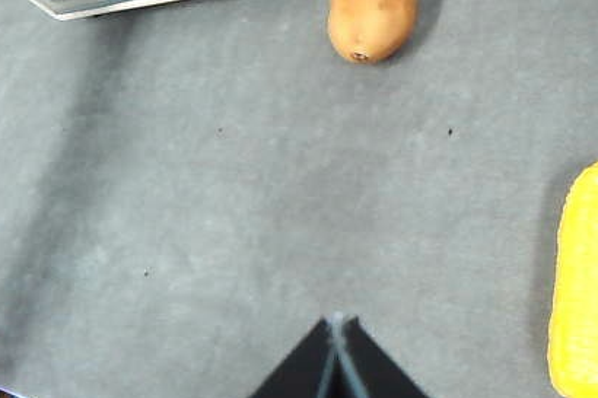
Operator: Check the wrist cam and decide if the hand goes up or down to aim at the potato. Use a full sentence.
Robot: The gripper, to aim squarely at the potato, must move in the image up.
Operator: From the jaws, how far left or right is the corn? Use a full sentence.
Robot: The left/right displacement of the corn relative to the tool tip is 12 centimeters right.
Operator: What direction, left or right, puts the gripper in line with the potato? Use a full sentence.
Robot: Relative to the end effector, the potato falls on the right.
